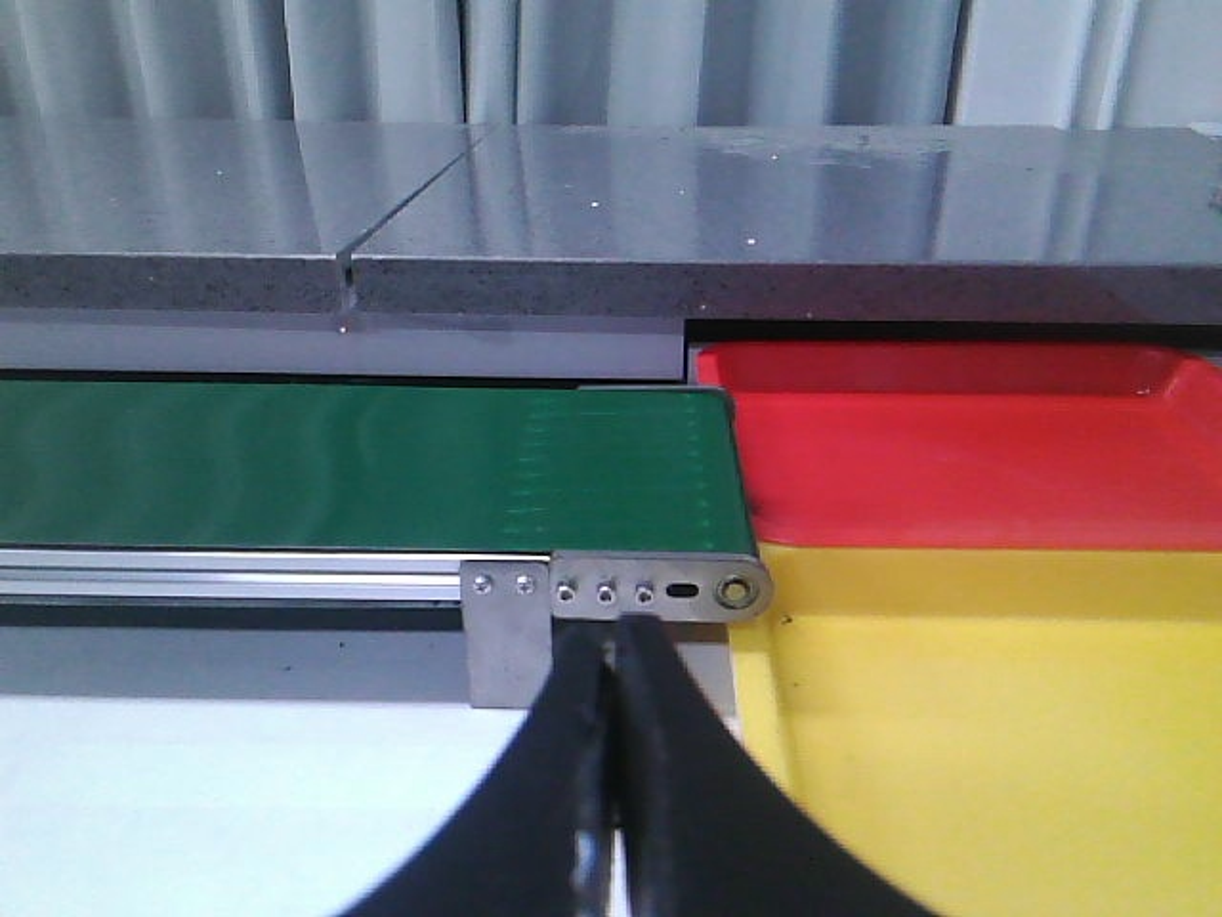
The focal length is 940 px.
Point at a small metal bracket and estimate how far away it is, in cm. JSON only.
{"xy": [506, 593], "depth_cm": 34.5}
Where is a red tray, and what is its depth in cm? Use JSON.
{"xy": [871, 444], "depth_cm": 56.5}
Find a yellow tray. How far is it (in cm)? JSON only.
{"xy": [995, 721], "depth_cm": 35.8}
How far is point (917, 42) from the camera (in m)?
1.139
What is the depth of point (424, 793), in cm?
33.3
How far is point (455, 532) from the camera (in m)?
0.356
